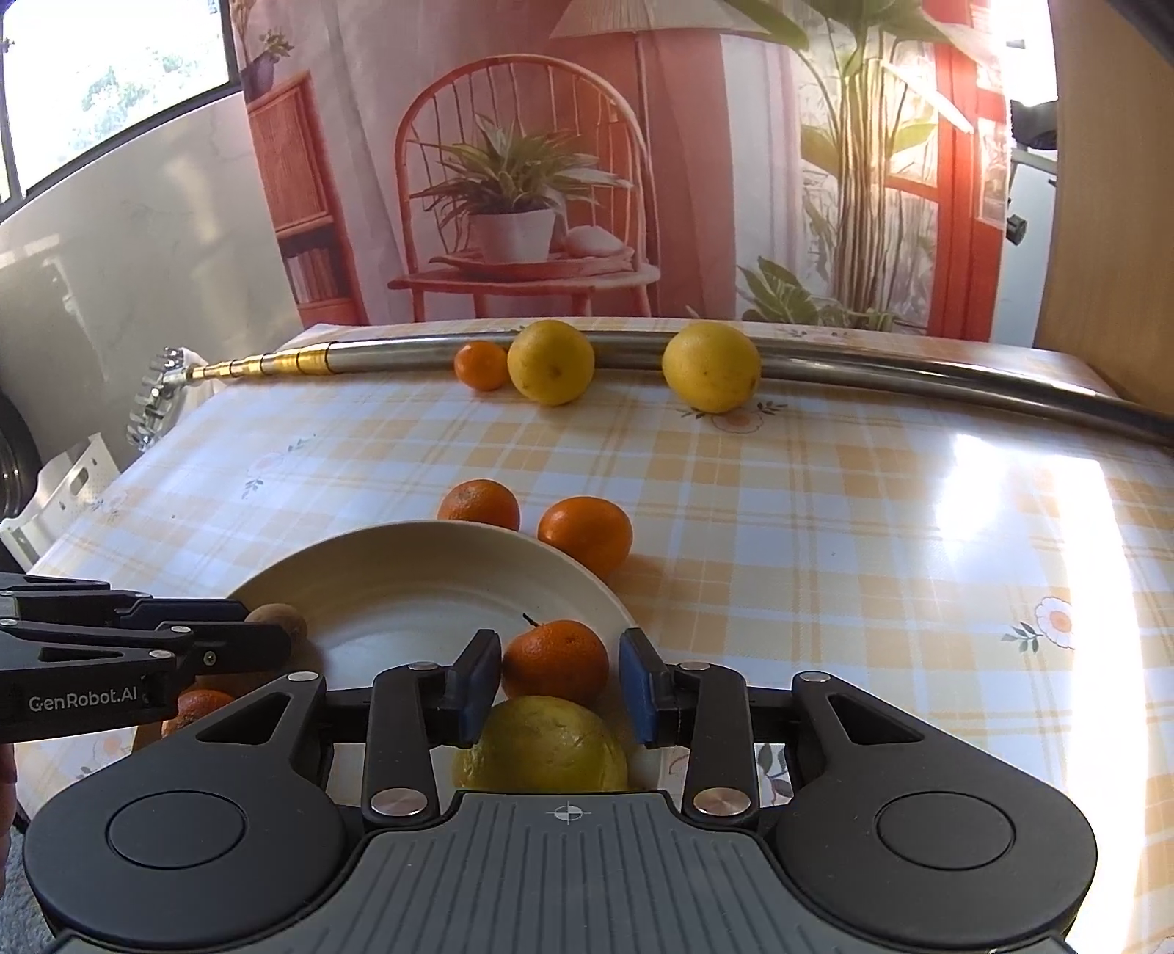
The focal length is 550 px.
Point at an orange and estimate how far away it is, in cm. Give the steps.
Location: (588, 528)
Edges: (552, 506), (627, 553)
Span in the image = √((627 - 552)² + (553 - 506)²) = 89 px
Physical span ≈ 3.6 cm
Distance from the camera = focal length · physical span / span in the image = 550 · 3.6 / 89 = 22.2 cm
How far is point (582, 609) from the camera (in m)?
0.20
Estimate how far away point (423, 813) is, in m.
0.06
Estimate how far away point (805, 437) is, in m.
0.29
